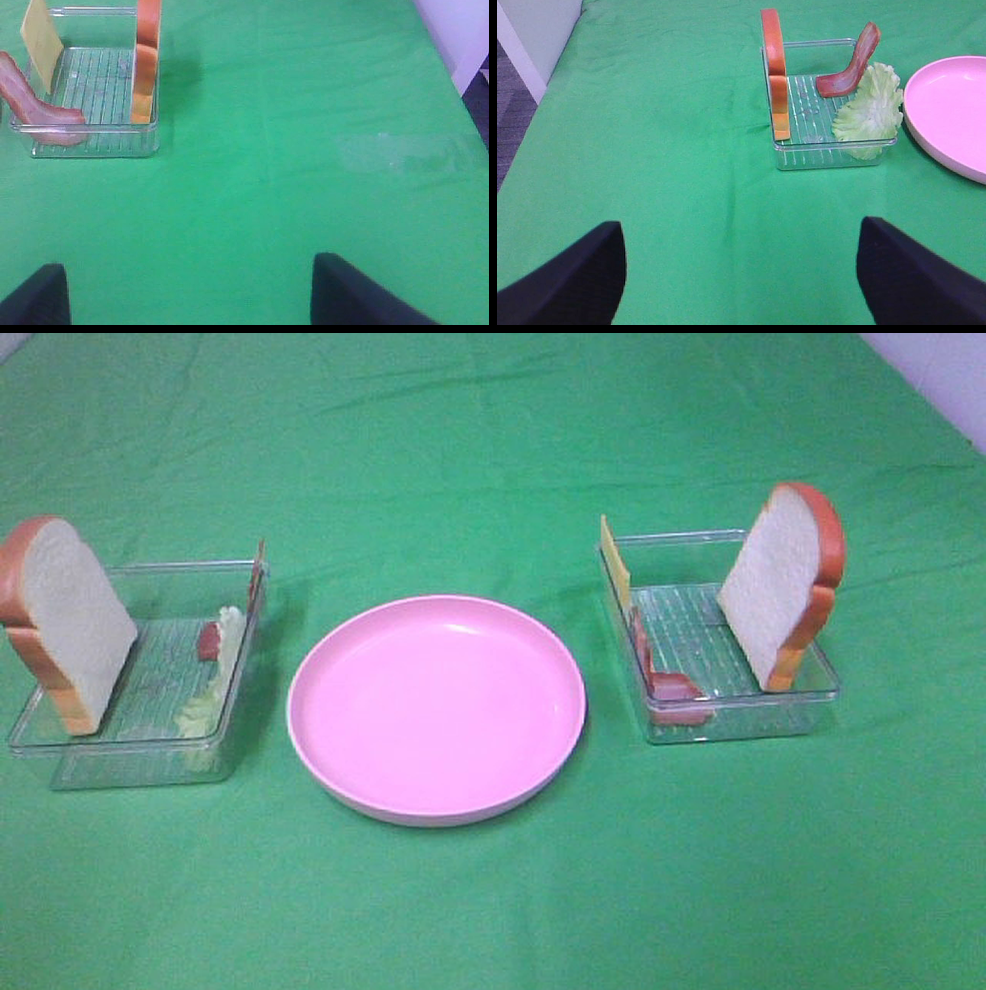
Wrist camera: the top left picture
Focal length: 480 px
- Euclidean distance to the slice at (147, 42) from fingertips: 13 inches
